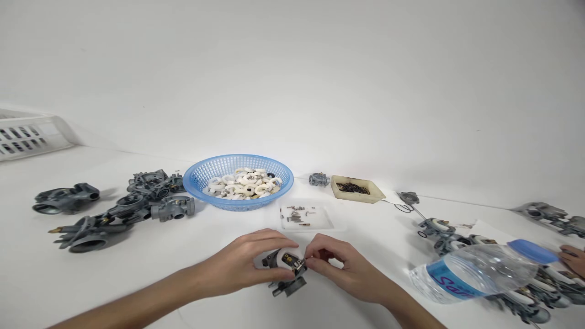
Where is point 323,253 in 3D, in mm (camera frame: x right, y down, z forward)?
(58, 217, 260)

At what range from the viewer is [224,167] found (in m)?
0.487

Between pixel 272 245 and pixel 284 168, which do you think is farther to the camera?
pixel 284 168

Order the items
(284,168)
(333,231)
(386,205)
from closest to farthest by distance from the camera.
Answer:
(333,231) < (284,168) < (386,205)

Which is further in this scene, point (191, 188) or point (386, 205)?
point (386, 205)

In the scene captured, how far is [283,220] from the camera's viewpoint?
37.5 centimetres

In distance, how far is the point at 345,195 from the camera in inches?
19.19

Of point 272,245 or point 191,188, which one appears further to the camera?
point 191,188

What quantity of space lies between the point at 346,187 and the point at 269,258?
43.7 cm

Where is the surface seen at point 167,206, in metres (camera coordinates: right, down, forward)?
(-0.276, 0.125, 0.314)

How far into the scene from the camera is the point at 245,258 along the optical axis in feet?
0.631

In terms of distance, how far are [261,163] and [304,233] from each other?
32.4 cm

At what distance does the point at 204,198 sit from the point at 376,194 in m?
0.555

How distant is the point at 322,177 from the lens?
0.540 meters

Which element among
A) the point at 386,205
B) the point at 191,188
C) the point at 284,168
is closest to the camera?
the point at 191,188

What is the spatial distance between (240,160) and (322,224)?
380 mm

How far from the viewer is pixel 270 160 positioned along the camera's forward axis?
514 millimetres

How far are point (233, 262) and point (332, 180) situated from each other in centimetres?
45.3

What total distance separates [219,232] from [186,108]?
1.088m

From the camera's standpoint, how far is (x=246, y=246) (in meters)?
0.198

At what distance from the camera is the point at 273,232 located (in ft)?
0.808

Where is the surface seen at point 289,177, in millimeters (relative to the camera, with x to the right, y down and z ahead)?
(-6, 55, 428)

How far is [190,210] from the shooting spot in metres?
0.331
